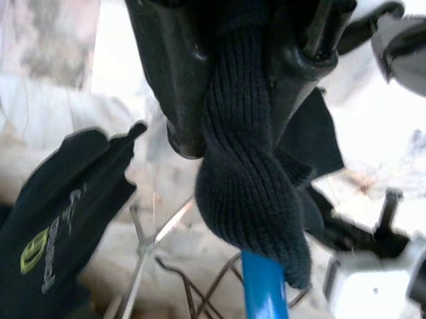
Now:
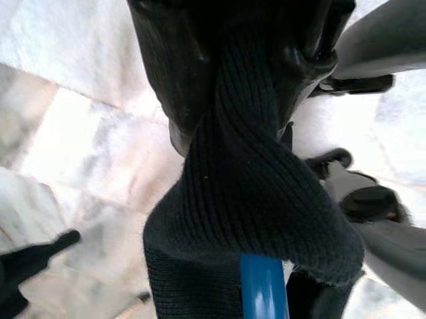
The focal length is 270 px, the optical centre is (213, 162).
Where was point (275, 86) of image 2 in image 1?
on the gripper
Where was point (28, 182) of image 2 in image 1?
[101, 99]
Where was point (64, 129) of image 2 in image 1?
[117, 43]
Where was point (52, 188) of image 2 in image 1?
[121, 99]
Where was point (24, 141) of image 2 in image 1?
[88, 62]
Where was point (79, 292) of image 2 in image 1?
[163, 179]
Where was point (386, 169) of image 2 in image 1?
out of view
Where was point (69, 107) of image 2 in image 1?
[116, 20]
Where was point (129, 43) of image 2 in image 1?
out of view
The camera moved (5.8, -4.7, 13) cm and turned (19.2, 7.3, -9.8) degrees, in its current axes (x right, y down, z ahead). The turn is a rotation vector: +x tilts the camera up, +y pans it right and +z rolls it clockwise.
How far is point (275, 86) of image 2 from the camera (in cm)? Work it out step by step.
Same point in image 1: it moves with the camera, so can't triangulate
Depth by eye ≈ 6.1 cm
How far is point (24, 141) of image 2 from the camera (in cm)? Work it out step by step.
Same point in image 1: (88, 62)
Lens distortion: small
Without the rotation = (88, 62) rotated by (-19.2, -7.3, 9.8) degrees = (67, 131)
Parallax in x = 67 − 24 = 43 px
Pixels from centre = 67 − 213 = -146 px
Depth = (focal length × move right − pixels from centre × move ahead) ÷ parallax = (270 × 5.8 − (-146) × 13) ÷ 43 = (1566 − (-1898)) ÷ 43 = 3464 ÷ 43 = 80.6 cm
